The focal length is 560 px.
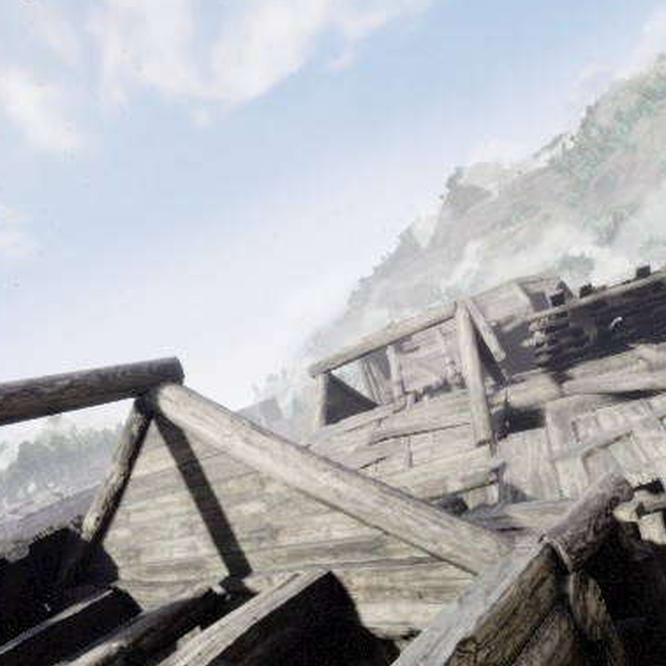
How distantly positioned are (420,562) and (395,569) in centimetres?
28

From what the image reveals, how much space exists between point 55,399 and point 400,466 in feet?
26.3

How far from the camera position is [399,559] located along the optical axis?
16.9ft

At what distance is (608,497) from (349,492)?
274 centimetres

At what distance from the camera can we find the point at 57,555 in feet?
29.9

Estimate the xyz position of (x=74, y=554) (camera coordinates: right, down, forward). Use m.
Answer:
(-3.93, 3.47, 8.93)

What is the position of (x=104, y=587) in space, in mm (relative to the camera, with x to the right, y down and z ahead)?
(-3403, 3898, 8645)

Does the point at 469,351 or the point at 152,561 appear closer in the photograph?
the point at 152,561

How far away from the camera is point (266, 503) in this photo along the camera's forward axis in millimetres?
6298

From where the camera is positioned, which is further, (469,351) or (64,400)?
(469,351)

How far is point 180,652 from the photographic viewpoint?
189 inches

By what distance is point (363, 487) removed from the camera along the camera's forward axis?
531cm

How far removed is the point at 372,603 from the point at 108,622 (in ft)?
15.1

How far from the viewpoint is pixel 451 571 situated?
465cm

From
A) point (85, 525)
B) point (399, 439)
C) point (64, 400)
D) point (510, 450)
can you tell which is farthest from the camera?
point (399, 439)

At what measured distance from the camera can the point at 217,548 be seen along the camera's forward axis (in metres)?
6.98

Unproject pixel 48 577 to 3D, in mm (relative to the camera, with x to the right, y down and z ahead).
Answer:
(-4543, 4005, 9376)

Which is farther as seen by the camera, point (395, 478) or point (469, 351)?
point (469, 351)

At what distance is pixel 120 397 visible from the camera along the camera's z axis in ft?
23.4

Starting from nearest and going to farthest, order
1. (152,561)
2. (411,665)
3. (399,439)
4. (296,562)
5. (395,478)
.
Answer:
(411,665), (296,562), (152,561), (395,478), (399,439)

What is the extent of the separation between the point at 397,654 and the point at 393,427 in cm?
822

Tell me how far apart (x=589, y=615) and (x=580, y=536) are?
673 millimetres

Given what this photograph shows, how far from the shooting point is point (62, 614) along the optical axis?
786cm
